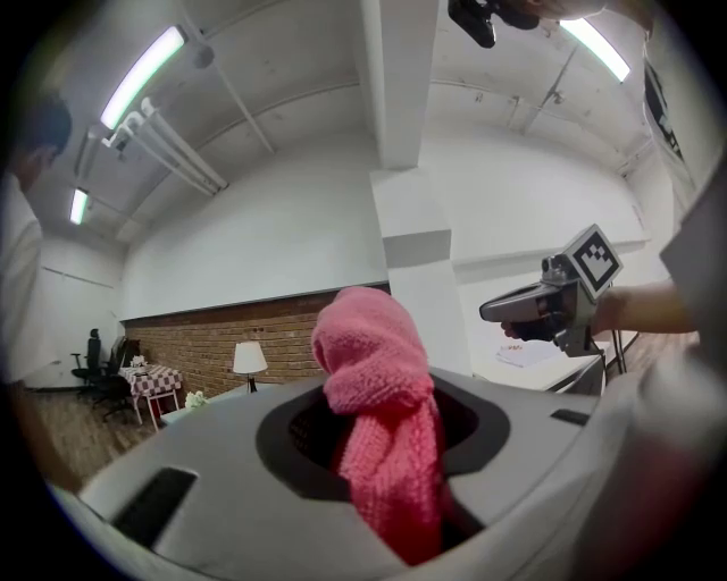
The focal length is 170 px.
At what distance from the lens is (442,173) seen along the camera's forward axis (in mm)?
1229

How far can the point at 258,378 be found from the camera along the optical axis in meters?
1.135

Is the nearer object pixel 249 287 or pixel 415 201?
pixel 415 201

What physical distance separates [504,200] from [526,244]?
1.396ft

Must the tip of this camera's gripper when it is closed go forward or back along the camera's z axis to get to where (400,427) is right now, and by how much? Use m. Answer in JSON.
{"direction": "back", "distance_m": 0.050}

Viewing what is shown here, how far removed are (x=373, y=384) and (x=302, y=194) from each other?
5.050ft

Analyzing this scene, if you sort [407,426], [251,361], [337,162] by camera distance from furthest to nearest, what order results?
1. [337,162]
2. [251,361]
3. [407,426]

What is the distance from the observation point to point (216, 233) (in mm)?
1268

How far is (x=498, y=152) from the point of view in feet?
4.135

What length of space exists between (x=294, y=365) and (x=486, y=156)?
2556mm

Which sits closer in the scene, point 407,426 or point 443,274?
point 407,426

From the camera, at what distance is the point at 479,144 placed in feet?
4.213

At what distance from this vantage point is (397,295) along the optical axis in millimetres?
994

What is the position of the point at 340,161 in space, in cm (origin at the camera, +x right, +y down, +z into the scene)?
(-27.5, -110.2, 129.3)

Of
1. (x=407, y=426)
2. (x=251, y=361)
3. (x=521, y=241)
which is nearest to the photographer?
(x=407, y=426)

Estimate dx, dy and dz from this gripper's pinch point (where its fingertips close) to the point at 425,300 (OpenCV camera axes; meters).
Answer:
(0.308, 0.025, 0.866)

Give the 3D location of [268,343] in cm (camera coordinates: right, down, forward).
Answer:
(-80.6, 44.4, 118.7)

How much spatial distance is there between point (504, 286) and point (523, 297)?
1.263 meters

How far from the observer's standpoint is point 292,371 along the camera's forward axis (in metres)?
1.135

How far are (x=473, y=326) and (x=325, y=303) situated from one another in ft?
3.505

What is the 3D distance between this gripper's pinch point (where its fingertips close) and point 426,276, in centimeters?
95.4

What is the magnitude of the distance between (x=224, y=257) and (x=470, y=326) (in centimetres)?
205.0

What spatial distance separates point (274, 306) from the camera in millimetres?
1237

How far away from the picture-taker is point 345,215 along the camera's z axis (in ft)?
3.879

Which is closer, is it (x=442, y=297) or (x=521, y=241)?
(x=442, y=297)

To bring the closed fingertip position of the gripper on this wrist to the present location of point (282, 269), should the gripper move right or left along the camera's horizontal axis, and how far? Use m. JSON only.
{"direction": "left", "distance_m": 0.646}

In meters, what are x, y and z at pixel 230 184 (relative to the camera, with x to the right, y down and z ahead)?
(-1.545, -1.123, 1.382)
